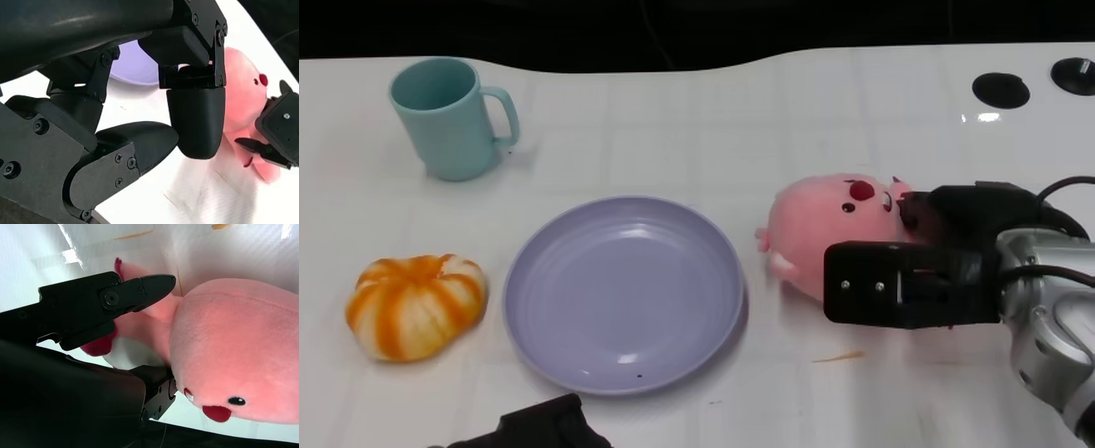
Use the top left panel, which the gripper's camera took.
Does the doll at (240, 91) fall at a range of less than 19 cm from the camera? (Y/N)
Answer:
N.
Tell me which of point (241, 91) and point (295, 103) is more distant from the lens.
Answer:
Point (241, 91).
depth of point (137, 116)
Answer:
~41.5 cm.
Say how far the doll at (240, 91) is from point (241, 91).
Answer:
~0.1 cm.
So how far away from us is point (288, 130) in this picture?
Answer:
~32.9 cm.
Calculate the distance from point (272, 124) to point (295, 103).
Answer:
~3.3 cm.
